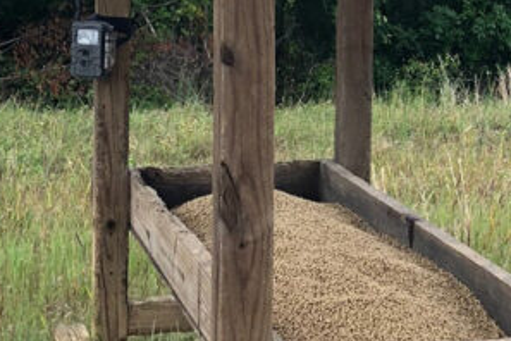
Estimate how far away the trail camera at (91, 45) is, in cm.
395.9
